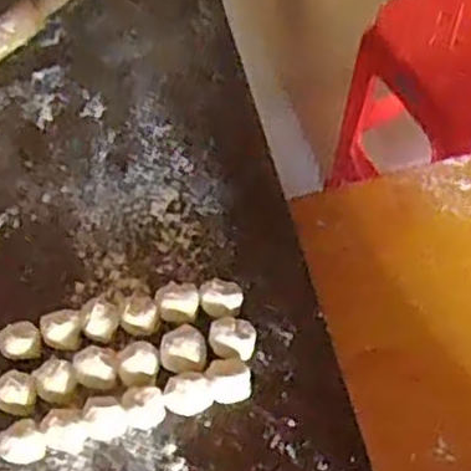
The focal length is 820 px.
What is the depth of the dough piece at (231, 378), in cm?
75.9
